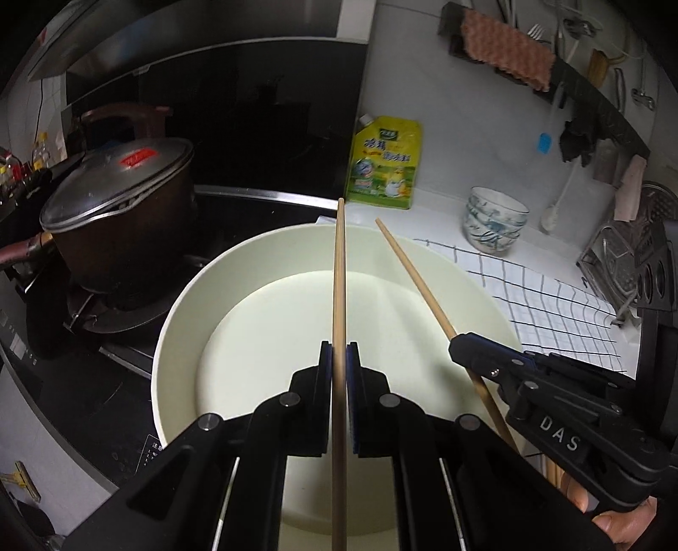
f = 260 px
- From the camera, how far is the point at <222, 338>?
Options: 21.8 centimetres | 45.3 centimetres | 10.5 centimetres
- 21.8 centimetres
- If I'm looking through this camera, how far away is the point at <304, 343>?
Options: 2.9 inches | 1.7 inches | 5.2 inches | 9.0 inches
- 9.0 inches
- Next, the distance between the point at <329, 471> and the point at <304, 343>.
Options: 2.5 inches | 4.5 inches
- 4.5 inches
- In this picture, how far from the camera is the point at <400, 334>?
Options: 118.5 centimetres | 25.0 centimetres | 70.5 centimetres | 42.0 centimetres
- 25.0 centimetres
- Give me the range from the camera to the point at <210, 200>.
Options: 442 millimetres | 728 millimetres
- 442 millimetres
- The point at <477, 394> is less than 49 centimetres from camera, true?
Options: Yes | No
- Yes
